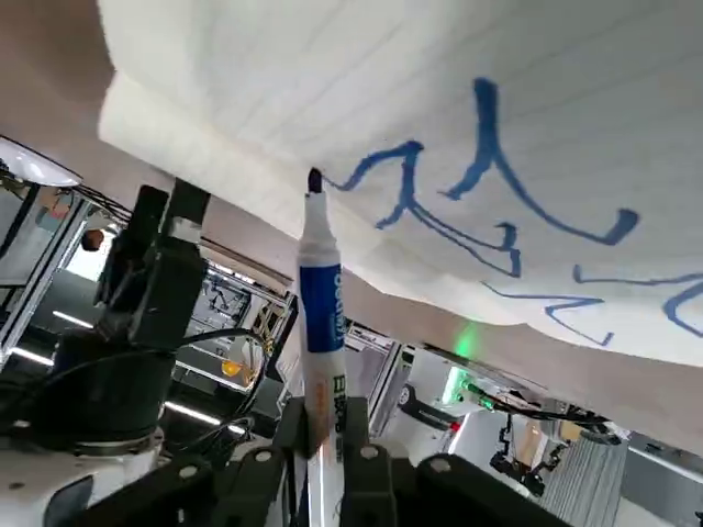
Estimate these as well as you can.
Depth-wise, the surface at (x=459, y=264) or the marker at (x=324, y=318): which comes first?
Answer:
marker at (x=324, y=318)
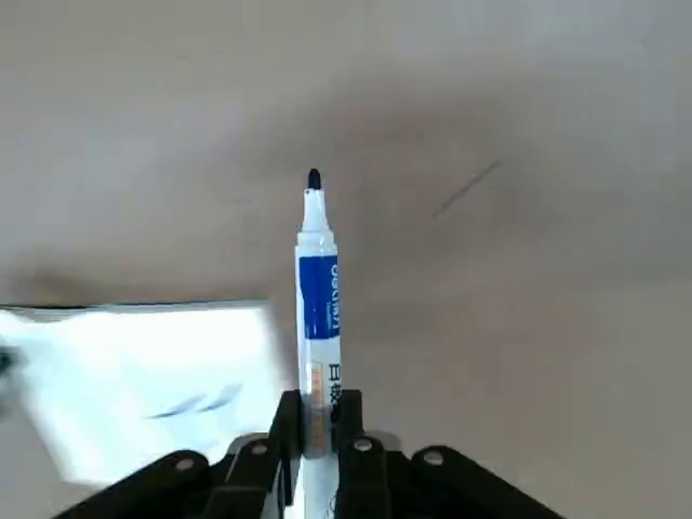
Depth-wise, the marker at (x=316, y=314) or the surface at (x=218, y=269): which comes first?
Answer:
marker at (x=316, y=314)
